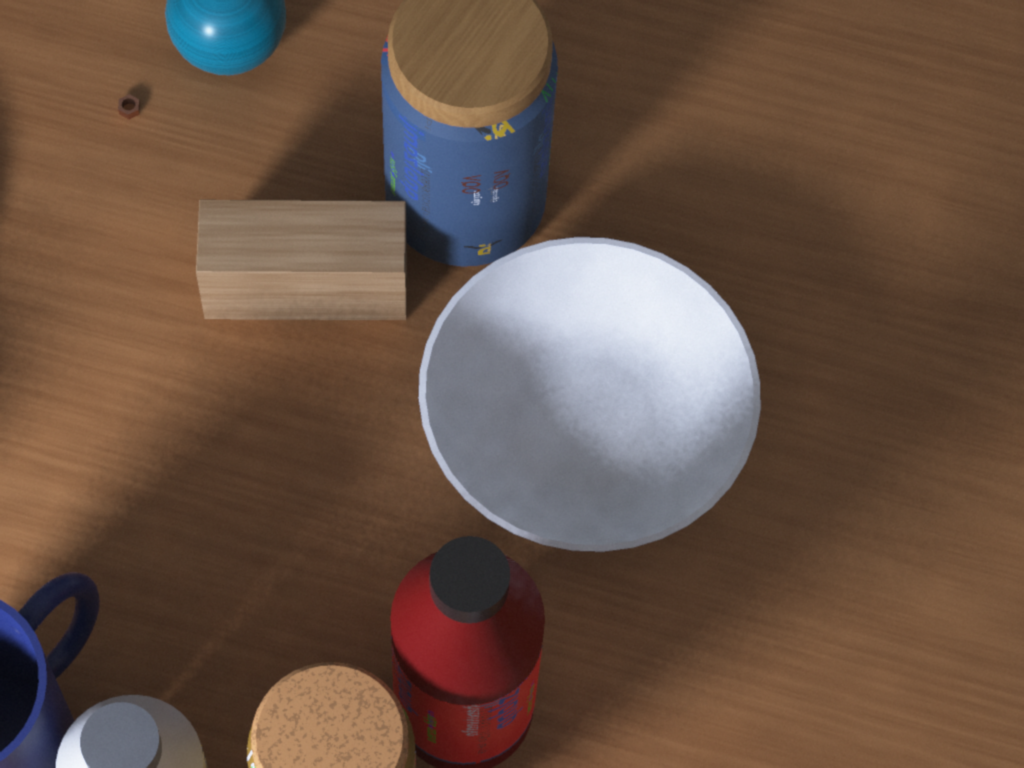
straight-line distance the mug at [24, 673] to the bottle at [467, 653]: 22.2 cm.
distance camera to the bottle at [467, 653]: 97.9 cm.
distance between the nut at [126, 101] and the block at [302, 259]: 14.6 cm.
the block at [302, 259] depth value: 114.2 cm.
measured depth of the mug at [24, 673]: 109.3 cm.
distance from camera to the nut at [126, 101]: 122.5 cm.
